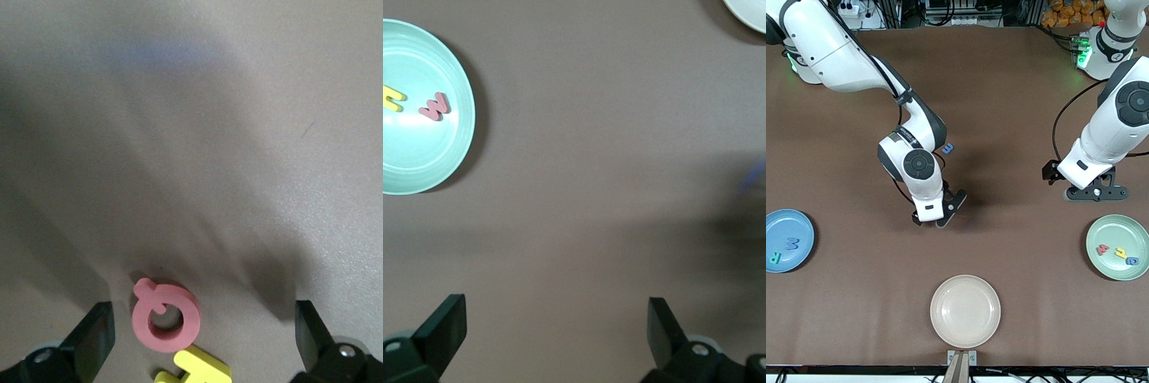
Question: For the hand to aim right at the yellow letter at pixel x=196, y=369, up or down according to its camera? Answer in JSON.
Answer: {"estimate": "down"}

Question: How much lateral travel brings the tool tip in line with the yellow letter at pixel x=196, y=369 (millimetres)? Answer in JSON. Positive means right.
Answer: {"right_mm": -4}

